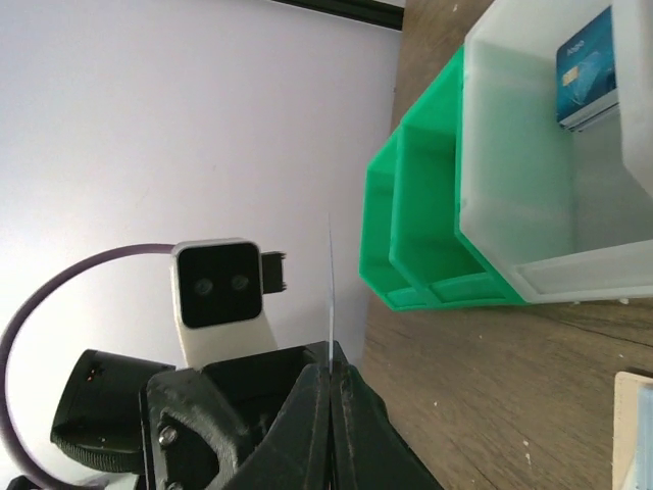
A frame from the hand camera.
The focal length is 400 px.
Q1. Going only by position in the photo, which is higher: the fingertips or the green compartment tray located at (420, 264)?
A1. The green compartment tray located at (420, 264).

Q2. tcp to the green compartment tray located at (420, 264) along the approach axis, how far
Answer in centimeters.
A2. 24.7 cm.

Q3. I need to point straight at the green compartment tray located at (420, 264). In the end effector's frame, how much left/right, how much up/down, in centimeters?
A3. Right by 8.2 cm, down by 9.7 cm.

